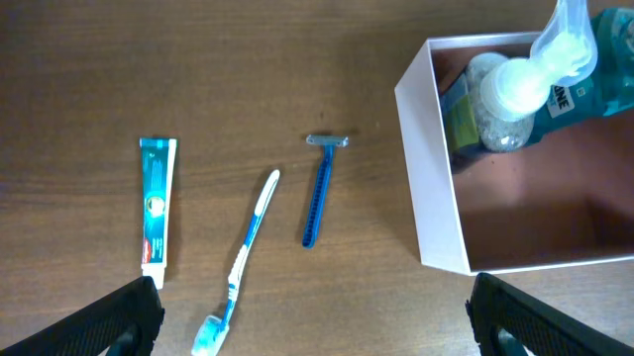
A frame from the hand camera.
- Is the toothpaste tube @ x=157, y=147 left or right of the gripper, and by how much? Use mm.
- left: 160 millimetres
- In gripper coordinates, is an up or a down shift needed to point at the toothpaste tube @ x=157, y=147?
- down
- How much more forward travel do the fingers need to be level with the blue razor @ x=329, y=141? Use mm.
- about 243 millimetres
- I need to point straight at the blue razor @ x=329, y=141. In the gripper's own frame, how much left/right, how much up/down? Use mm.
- right: 12 millimetres and down: 39 millimetres
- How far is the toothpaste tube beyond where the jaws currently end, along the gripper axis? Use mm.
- about 229 millimetres
